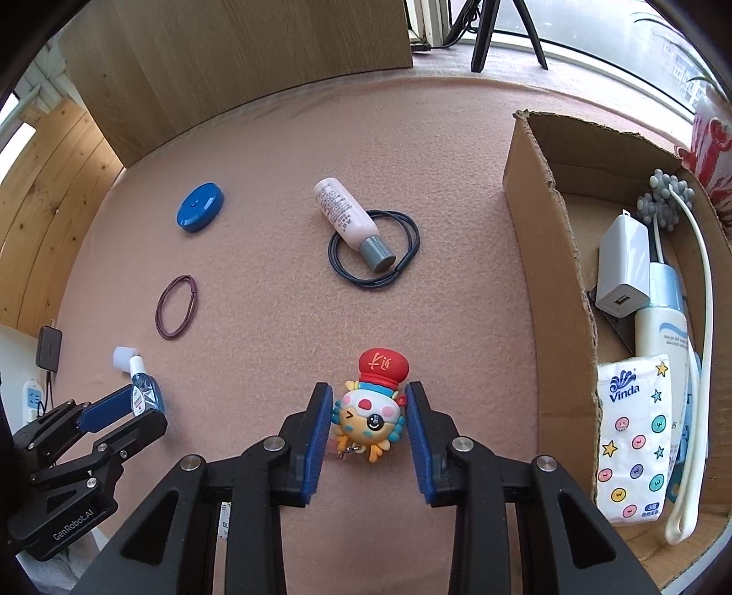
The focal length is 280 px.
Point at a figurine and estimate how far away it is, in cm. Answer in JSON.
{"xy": [367, 418], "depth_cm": 10.6}
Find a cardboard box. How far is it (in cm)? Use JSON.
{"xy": [570, 176], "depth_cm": 13.5}
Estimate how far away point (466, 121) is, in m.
0.192
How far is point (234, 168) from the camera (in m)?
0.227
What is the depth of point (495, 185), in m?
0.166
